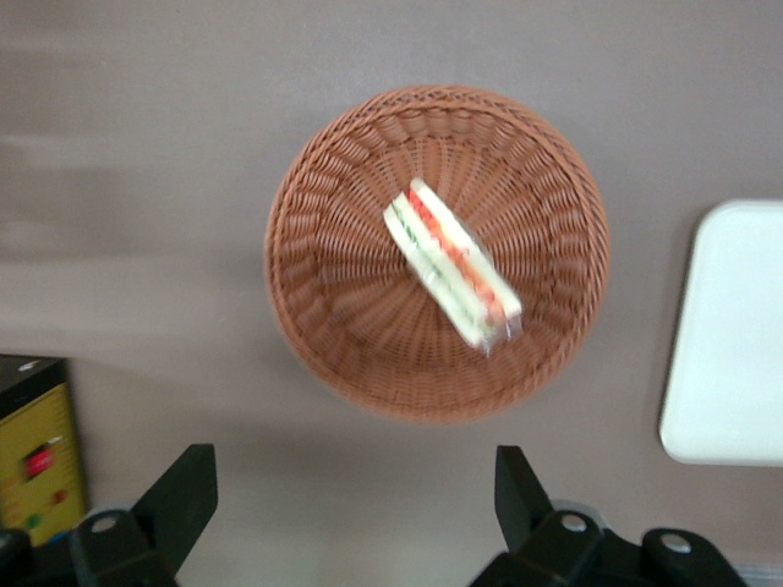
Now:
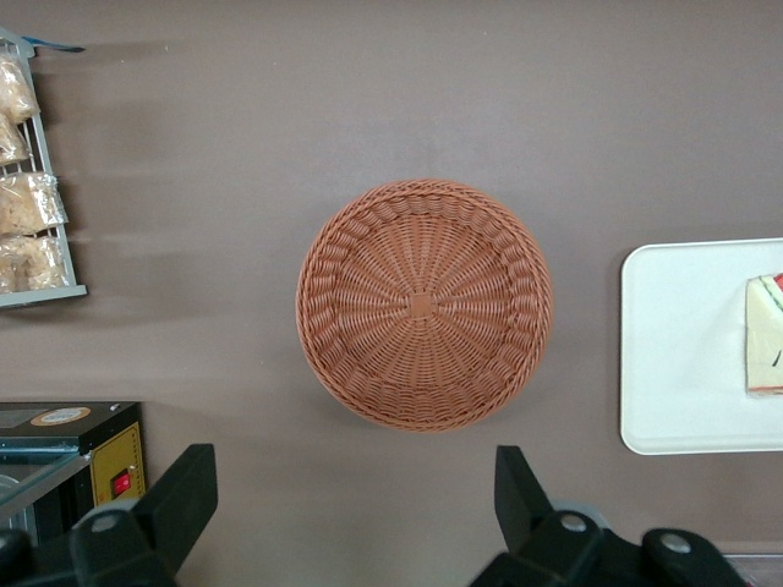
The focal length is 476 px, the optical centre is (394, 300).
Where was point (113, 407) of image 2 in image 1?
[25, 367]
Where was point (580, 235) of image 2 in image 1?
[649, 182]
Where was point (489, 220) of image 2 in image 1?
[536, 153]
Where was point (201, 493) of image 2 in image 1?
on the gripper
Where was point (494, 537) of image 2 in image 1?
[494, 537]
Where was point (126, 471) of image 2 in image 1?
[46, 445]
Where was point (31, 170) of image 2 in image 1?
out of view
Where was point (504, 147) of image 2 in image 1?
[564, 49]
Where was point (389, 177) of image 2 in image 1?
[401, 82]
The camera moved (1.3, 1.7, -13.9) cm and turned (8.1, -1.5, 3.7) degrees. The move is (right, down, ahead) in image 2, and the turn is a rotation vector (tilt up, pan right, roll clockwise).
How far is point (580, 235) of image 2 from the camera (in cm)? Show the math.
Same point in image 1: (649, 182)
Lens distortion: small
Corrected for the turn = (649, 182) rotated by (-8.1, 1.5, -3.7) degrees = (652, 234)
Disparity in x = 652 - 580 = 72 px
Pixels from centre = 652 - 394 = 258 px
Depth = (focal length * move right - pixels from centre * move ahead) / disparity = (476 * 1.3 - 258 * (-13.9)) / 72 = (618.8 - (-3586.2)) / 72 = 4205 / 72 = 58.4 cm
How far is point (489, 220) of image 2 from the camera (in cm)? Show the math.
Same point in image 1: (536, 153)
Lens distortion: small
Corrected for the turn = (536, 153) rotated by (-8.1, 1.5, -3.7) degrees = (537, 214)
Disparity in x = 537 - 489 = 48 px
Pixels from centre = 537 - 394 = 143 px
Depth = (focal length * move right - pixels from centre * move ahead) / disparity = (476 * 1.3 - 143 * (-13.9)) / 48 = (618.8 - (-1987.7)) / 48 = 2606.5 / 48 = 54.3 cm
